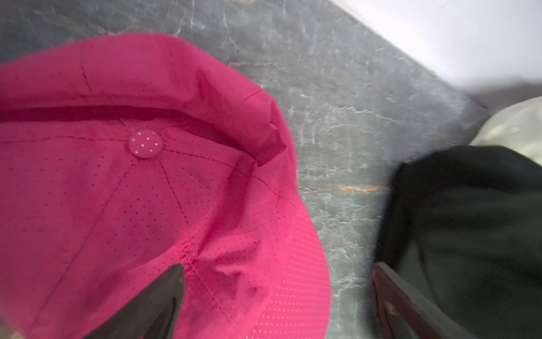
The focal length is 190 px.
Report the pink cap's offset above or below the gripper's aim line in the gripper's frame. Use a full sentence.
In the wrist camera image, the vertical offset of the pink cap from the gripper's pointing line is 4.4 centimetres up.
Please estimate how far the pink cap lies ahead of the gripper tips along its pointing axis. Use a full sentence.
Only counting the approach direction, the pink cap is forward of the fingertip plane by 3.7 centimetres.
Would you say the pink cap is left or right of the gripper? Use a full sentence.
To grasp the pink cap, the jaws have to slide left.
